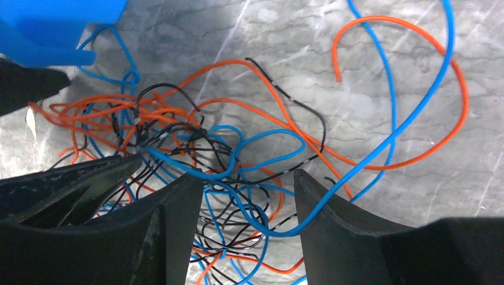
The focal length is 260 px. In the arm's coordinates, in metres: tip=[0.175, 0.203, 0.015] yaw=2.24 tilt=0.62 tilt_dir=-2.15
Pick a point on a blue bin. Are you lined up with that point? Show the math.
Blue bin: pixel (43, 25)
Where the gripper would land if lowered straight down: (250, 168)
Error right in the picture: about -0.071 m
Error up in the picture: about 0.076 m
Picture right, in the arm's axes = (cos(yaw), sin(yaw)) = (cos(2.24), sin(2.24)) = (-0.620, 0.784)
Picture up, in the arm's axes = (-sin(yaw), cos(yaw)) = (-0.784, -0.620)
Move = error right * picture right + error up * picture up = -0.071 * (-0.620, 0.784) + 0.076 * (-0.784, -0.620) = (-0.016, -0.103) m
Target = tip + move = (0.175, 0.203) + (-0.016, -0.103) = (0.159, 0.100) m
Distance to move = sqrt((-0.016)^2 + (-0.103)^2) = 0.104 m
Lined up (within 0.02 m)? 0.104 >= 0.02, so no
